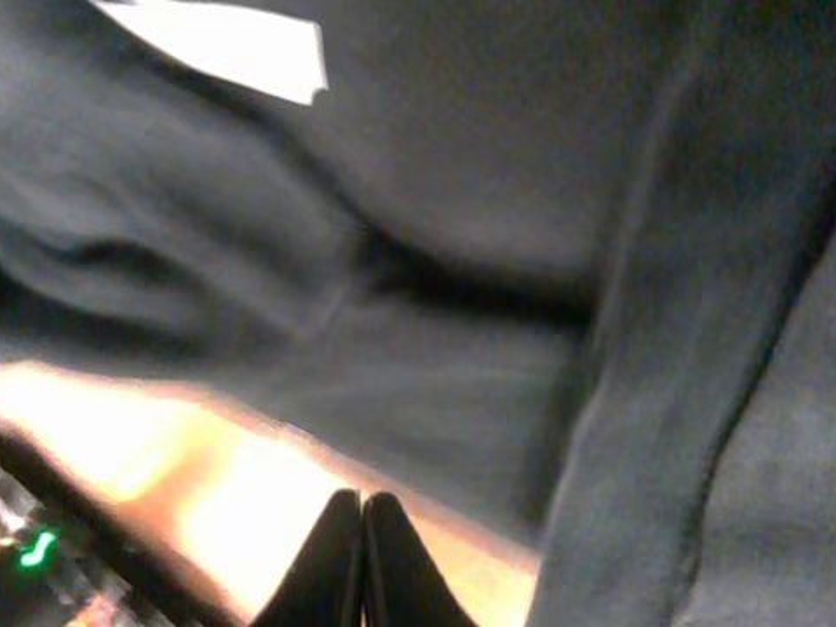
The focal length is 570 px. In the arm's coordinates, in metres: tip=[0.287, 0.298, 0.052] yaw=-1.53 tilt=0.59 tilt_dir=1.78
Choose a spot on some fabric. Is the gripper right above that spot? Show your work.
Fabric: at (493, 330)
Going straight down, the gripper lands at: (467, 391)
Error right in the picture ≈ 0.004 m
Error up in the picture ≈ 0.016 m
Picture right, in the arm's axes = (cos(yaw), sin(yaw)) = (cos(-1.53), sin(-1.53)) = (0.041, -0.999)
Picture up, in the arm's axes = (-sin(yaw), cos(yaw)) = (0.999, 0.041)
Move = error right × picture right + error up × picture up = 0.004 × (0.041, -0.999) + 0.016 × (0.999, 0.041) = (0.016, -0.003) m
Goal = tip + move = (0.287, 0.298) + (0.016, -0.003) = (0.303, 0.295) m
Length of the move = √(0.016² + (-0.003)²) = 0.016 m
Lined up (within 0.02 m)? 0.016 < 0.02, so yes
